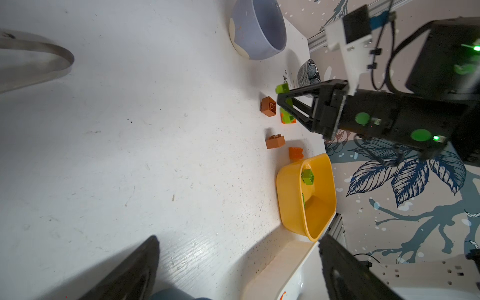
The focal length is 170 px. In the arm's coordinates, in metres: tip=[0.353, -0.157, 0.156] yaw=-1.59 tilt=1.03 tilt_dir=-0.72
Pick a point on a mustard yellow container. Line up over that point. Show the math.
Mustard yellow container: at (299, 215)
Spot straight below the gripper: (143, 219)
Offset right in the image ≈ 0.276 m
Offset up in the image ≈ -0.017 m (as if seen from straight overhead; perspective puts the point's pixel above the landing spot)
Image right, in the arm's axes = (cos(yaw), sin(yaw)) = (cos(-1.59), sin(-1.59)) = (-0.019, -1.000)
Image up, in the arm's axes = (-sin(yaw), cos(yaw)) = (1.000, -0.019)
Move = offset right × image right + offset up × image up = 0.276 × (-0.019, -1.000) + (-0.017) × (1.000, -0.019) = (-0.022, -0.276) m
Target = tip + move = (0.353, -0.157) + (-0.022, -0.276) = (0.331, -0.433) m
Distance to move = √((-0.022)² + (-0.276)²) = 0.277 m
Already lined up (within 0.02 m)? 0.277 ≥ 0.02, so no
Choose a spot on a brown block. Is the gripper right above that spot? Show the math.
Brown block: at (275, 141)
Spot straight below the gripper: (143, 219)
Offset right in the image ≈ 0.239 m
Offset up in the image ≈ 0.127 m
Image right, in the arm's axes = (cos(yaw), sin(yaw)) = (cos(-1.59), sin(-1.59)) = (-0.019, -1.000)
Image up, in the arm's axes = (-sin(yaw), cos(yaw)) = (1.000, -0.019)
Move = offset right × image right + offset up × image up = 0.239 × (-0.019, -1.000) + 0.127 × (1.000, -0.019) = (0.122, -0.241) m
Target = tip + move = (0.353, -0.157) + (0.122, -0.241) = (0.475, -0.398) m
Distance to move = √(0.122² + (-0.241)²) = 0.270 m
Lined up (within 0.02 m)? 0.270 ≥ 0.02, so no
